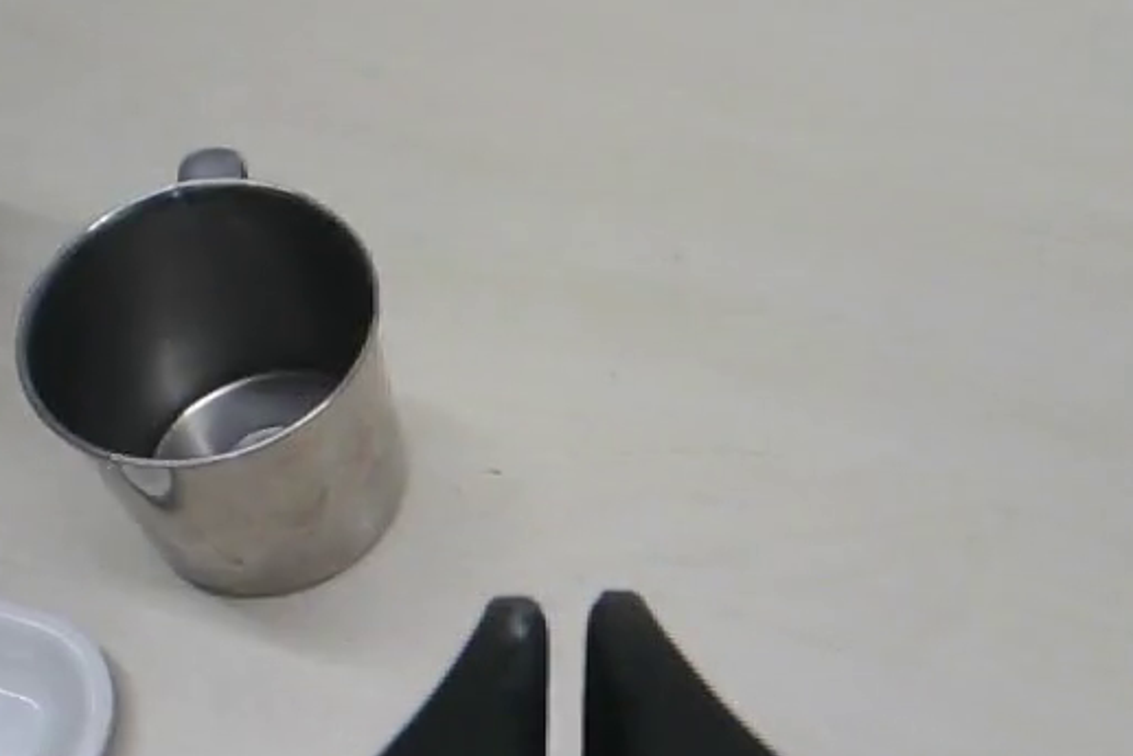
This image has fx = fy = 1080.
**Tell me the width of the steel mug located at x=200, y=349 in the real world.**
Probably around 11.3 cm.

